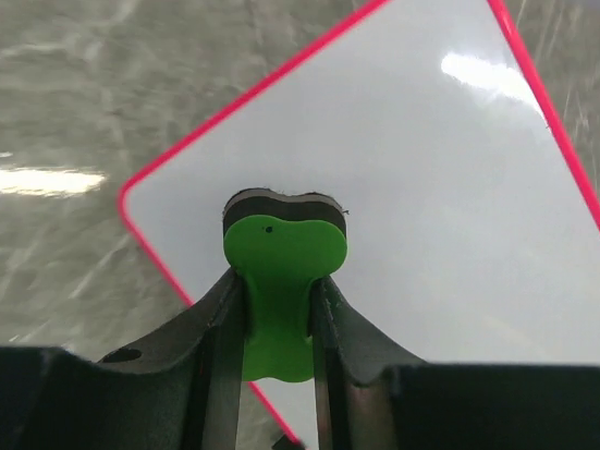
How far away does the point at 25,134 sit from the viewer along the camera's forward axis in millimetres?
302

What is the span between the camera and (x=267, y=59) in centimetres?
37.1

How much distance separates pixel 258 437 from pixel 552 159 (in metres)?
0.332

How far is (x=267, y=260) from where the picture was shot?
0.129m

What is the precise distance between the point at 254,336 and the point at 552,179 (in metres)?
0.211

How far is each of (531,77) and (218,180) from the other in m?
0.199

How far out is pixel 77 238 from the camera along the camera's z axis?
12.59 inches

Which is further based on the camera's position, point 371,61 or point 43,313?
point 43,313

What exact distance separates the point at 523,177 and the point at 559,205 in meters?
0.029

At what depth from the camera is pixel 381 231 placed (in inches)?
11.22

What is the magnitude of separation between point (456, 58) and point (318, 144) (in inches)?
3.66

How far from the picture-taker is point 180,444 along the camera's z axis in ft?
0.213

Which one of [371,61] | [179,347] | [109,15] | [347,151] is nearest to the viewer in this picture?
[179,347]

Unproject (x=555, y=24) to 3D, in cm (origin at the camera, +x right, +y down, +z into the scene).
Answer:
(31.2, -24.5, 51.6)

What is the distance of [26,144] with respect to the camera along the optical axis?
30.3 centimetres

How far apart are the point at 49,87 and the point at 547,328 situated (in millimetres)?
392

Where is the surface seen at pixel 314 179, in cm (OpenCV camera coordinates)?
(0.9, -3.0, 27.9)

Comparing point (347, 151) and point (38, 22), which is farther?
point (38, 22)

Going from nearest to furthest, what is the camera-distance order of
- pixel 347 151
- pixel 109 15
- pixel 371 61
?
pixel 371 61, pixel 347 151, pixel 109 15

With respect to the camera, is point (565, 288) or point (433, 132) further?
point (565, 288)

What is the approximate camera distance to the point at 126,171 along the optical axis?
0.331m

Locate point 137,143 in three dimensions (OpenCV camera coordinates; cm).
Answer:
(-12.7, -6.4, 33.3)

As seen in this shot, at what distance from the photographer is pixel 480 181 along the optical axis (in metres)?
0.262
